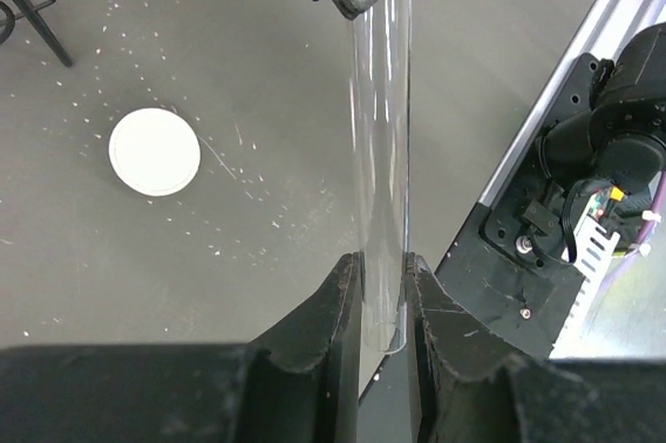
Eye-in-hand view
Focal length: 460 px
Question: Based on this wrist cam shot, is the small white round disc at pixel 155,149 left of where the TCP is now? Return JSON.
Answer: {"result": true}

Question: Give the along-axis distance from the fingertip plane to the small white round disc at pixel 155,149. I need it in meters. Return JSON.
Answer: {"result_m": 0.123}

